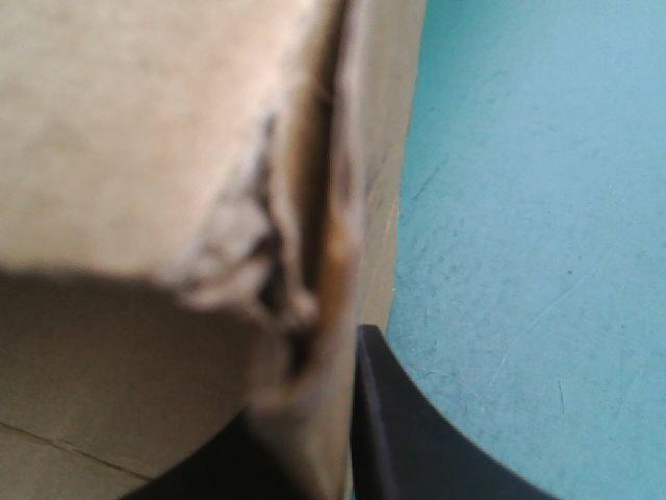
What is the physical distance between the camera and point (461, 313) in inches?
9.39

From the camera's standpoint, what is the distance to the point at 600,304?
236 mm

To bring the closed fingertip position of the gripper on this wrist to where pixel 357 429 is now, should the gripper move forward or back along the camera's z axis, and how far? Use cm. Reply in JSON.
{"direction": "back", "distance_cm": 2.7}

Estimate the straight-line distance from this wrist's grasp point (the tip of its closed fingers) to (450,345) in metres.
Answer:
0.123

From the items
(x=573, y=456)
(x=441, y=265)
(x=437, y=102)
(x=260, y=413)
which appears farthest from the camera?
(x=437, y=102)

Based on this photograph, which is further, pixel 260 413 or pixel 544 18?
pixel 544 18

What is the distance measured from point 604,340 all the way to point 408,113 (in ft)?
0.496

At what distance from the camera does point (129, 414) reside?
0.678 feet

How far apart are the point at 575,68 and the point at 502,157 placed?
0.077m

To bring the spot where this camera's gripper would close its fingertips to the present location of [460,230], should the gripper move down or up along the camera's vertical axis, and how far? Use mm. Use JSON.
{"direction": "up", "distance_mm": 30}

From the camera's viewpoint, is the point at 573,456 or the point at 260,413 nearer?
the point at 260,413

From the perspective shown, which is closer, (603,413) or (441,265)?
(603,413)

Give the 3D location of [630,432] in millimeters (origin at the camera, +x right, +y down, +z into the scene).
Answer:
(122, 84, 211)

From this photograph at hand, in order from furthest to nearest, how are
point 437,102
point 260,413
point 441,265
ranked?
point 437,102
point 441,265
point 260,413

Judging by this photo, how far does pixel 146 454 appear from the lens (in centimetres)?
20.6

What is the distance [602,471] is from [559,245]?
99 millimetres

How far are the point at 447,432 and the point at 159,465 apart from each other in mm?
167

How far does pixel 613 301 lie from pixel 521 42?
0.162 meters

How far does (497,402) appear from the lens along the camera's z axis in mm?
220

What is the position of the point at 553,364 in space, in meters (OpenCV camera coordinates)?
(0.096, 0.060, 0.226)

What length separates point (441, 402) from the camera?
0.221 meters

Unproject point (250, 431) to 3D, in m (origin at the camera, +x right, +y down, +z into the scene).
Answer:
(-0.012, 0.030, 0.076)

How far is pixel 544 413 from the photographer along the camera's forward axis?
21.7cm

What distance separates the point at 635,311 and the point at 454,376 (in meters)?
0.088

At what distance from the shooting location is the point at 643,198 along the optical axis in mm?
259

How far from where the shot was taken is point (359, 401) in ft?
0.303

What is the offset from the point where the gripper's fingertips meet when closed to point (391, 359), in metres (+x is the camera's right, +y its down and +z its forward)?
(0.010, -0.006, -0.022)
